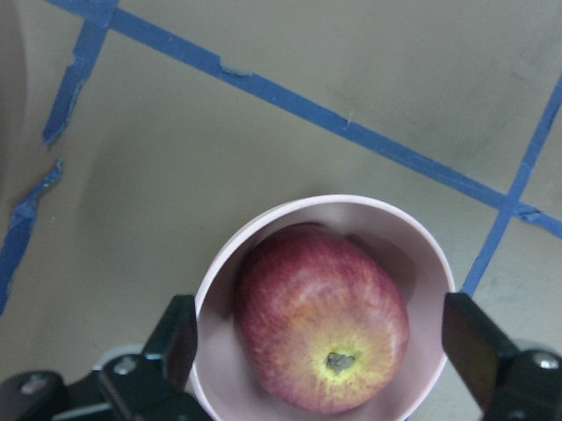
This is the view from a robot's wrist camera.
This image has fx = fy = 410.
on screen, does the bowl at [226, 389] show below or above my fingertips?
The bowl at [226, 389] appears below the fingertips in the frame.
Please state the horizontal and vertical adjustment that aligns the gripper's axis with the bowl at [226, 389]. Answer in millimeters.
The alignment correction needed for the bowl at [226, 389] in the gripper frame is 40 mm left and 48 mm down.
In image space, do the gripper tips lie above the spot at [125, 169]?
No.
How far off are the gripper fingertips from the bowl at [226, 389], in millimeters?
The fingertips are 65 mm from the bowl at [226, 389].
